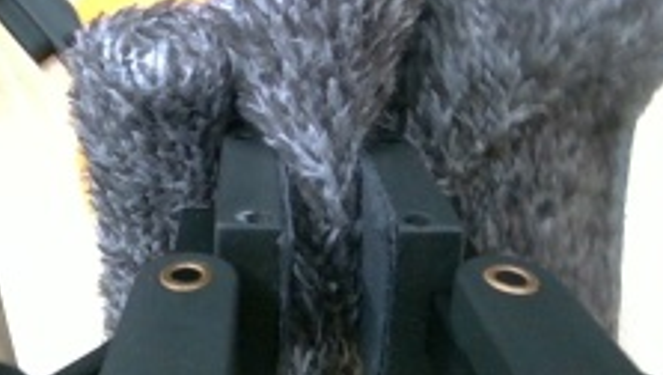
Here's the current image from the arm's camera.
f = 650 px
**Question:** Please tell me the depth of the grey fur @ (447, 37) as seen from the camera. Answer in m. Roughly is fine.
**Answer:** Estimated at 0.09 m.

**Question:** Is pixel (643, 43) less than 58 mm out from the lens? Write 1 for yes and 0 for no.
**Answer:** 0

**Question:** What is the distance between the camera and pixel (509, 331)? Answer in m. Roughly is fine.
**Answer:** About 0.06 m from the camera.

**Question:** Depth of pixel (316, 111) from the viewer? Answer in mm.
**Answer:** 82 mm or so.

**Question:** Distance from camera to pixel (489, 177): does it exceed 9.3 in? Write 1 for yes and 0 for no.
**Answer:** 0

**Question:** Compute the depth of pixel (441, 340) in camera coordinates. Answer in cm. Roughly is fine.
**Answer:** About 8 cm from the camera.

